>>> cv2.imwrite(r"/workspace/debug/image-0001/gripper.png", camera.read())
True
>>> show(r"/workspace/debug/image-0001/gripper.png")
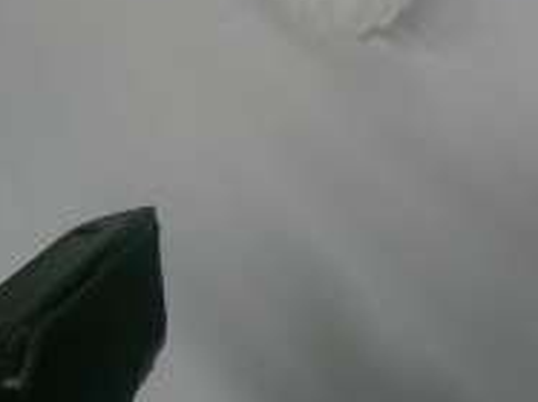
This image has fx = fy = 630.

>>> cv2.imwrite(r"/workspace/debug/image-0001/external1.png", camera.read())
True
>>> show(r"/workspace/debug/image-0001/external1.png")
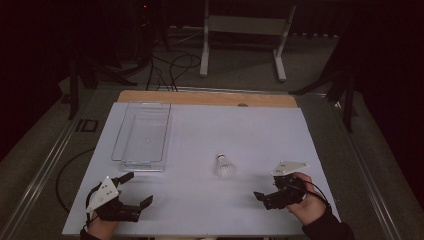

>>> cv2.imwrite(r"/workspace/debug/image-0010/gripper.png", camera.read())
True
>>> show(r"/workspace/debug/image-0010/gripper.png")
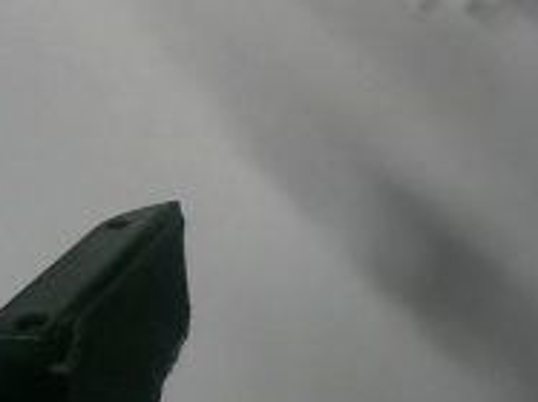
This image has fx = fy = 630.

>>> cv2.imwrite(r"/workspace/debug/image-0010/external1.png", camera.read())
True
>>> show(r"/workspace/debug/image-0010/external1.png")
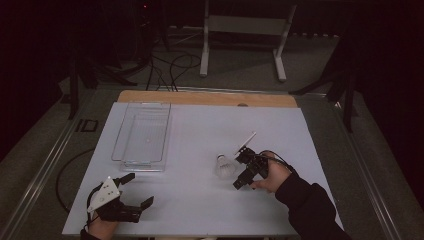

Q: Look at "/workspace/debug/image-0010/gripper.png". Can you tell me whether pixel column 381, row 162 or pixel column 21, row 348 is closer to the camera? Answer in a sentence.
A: From the camera's viewpoint, the closer of pixel column 381, row 162 and pixel column 21, row 348 is pixel column 21, row 348.
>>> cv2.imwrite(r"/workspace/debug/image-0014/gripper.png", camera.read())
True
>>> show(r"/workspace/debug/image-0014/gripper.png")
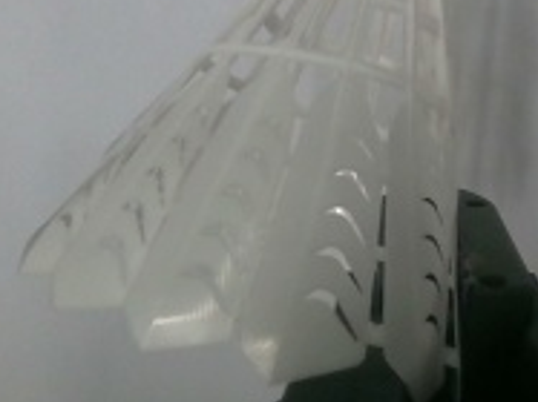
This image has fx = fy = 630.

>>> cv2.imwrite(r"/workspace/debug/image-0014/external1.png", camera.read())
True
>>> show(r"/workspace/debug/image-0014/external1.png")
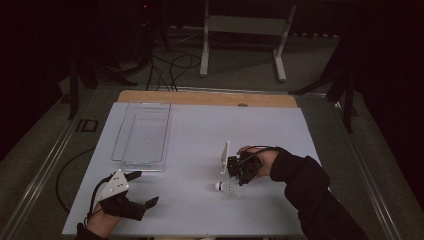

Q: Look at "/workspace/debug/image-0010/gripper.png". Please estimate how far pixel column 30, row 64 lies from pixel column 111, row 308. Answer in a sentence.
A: Between pixel column 30, row 64 and pixel column 111, row 308, the distance is 10 cm.
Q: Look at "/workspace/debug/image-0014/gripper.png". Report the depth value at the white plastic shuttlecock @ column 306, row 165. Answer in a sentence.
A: The white plastic shuttlecock @ column 306, row 165 has a depth from the camera of 6 cm.
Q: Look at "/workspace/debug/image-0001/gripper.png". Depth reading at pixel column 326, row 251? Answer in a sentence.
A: In camera coordinates, pixel column 326, row 251 has a depth of 18 cm.
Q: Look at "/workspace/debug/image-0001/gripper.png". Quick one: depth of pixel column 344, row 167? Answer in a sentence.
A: From the lens, pixel column 344, row 167 is about 19 cm away.
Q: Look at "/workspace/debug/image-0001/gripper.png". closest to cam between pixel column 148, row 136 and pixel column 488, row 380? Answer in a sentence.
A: Looking at pixel column 148, row 136 and pixel column 488, row 380, the camera sits closer to pixel column 488, row 380.
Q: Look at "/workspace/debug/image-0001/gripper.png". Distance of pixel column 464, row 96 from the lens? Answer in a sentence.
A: Pixel column 464, row 96 lies at roughly 20 cm from the camera.
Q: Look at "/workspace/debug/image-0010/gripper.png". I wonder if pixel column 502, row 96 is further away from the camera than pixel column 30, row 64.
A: nope
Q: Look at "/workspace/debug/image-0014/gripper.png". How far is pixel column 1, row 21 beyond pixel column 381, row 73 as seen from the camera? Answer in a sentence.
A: Pixel column 1, row 21 is farther from the camera than pixel column 381, row 73 by 11 cm.
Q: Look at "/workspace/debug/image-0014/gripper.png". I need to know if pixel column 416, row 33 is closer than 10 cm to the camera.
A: yep
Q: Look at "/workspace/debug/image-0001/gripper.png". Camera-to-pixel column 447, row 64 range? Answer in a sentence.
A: Looking through the camera, pixel column 447, row 64 is about 20 cm away.
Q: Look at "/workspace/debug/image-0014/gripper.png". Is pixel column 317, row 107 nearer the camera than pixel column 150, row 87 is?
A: yep
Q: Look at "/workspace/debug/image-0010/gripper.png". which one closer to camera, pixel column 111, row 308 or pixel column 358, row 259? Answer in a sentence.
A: Weighing pixel column 111, row 308 against pixel column 358, row 259 for camera distance, the nearer is pixel column 111, row 308.
